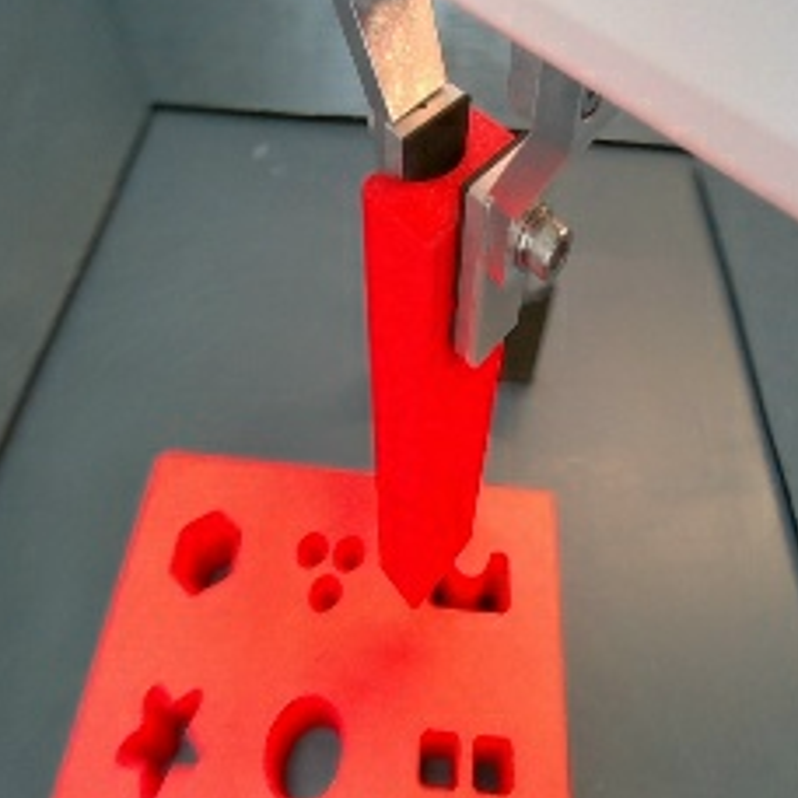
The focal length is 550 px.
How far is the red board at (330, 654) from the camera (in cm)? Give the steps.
Actual size ≈ 22.6 cm
Opposite edges: (99, 654), (558, 654)
Size in pixels = 558 − 99 = 459 px
Distance from the camera = focal length × actual size / size in pixels = 550 × 22.6 / 459 = 27.1 cm
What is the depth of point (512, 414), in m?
0.396
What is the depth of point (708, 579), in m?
0.345
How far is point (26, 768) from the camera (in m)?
0.288
